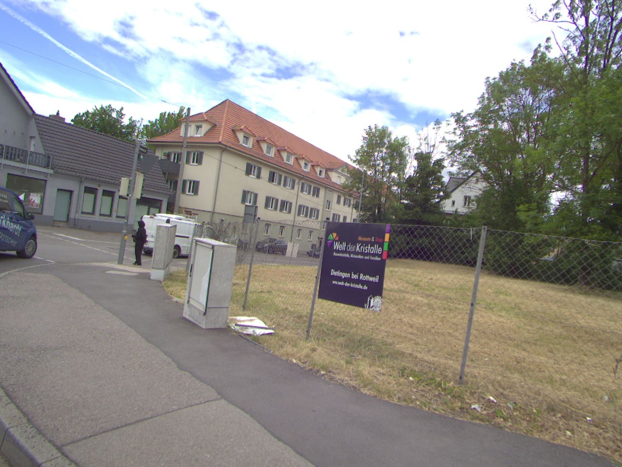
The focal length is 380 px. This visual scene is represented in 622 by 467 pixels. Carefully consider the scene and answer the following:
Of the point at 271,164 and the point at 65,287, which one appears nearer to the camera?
the point at 65,287

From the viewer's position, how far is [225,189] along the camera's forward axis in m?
38.7

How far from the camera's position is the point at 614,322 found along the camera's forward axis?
325 inches

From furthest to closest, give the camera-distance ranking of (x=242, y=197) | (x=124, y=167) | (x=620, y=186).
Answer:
1. (x=242, y=197)
2. (x=124, y=167)
3. (x=620, y=186)

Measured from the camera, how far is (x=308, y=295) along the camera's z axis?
8.59m

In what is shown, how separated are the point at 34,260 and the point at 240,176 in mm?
29056

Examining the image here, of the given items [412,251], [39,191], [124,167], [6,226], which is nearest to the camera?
[6,226]

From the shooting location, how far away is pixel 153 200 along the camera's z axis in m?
33.8

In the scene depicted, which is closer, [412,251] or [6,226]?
[6,226]

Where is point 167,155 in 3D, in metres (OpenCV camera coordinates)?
(-14.81, -7.74, 40.78)

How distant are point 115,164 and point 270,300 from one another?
2817cm

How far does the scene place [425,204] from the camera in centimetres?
3650

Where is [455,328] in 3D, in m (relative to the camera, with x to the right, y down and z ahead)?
(2.46, 1.56, 6.38)

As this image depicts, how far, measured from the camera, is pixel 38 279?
7.64 m

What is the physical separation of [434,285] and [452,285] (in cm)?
84

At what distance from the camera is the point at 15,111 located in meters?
27.2

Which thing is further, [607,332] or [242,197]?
[242,197]

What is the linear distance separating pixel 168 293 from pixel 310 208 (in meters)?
44.5

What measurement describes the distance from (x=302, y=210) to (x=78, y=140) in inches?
1061

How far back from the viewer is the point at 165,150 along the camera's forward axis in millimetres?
41560

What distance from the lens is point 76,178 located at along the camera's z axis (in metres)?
27.0

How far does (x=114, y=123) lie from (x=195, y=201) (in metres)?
10.3

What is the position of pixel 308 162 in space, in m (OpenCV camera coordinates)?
(-0.31, -9.11, 51.22)
